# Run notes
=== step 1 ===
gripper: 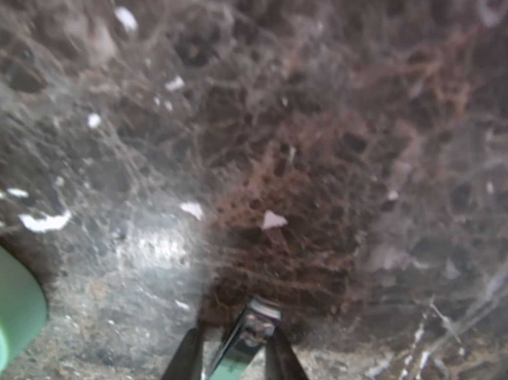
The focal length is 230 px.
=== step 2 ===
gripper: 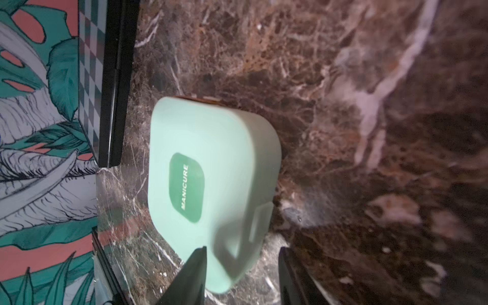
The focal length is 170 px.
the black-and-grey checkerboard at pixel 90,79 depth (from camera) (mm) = 245
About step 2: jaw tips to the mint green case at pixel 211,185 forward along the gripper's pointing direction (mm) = 16
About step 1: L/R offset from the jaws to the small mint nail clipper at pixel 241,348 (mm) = right by 3
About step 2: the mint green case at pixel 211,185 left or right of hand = left
